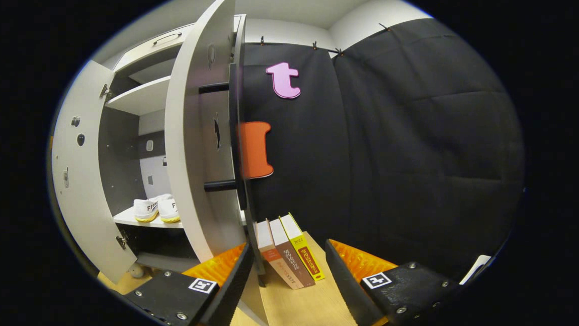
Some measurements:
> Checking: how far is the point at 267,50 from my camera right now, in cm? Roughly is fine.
about 73 centimetres
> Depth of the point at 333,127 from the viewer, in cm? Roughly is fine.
about 81 centimetres
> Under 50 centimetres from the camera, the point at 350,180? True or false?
false
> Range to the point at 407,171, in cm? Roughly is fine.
about 58 centimetres
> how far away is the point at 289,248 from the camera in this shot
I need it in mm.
about 341 millimetres
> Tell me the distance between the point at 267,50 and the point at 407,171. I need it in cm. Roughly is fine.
about 105 centimetres
